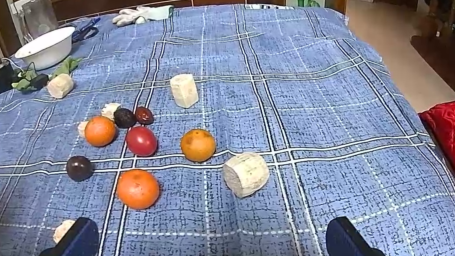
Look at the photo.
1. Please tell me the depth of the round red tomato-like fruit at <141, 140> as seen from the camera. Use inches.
Estimated at 9.3 inches.
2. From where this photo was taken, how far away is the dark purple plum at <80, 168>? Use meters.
Its depth is about 0.224 meters.
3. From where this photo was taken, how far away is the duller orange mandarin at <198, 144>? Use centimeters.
Depth: 22.3 centimeters.
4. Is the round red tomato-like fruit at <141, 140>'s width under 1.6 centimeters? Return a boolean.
False
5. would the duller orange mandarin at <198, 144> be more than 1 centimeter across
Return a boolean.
True
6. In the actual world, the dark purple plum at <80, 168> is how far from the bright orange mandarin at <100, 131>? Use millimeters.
I'd say 44 millimeters.
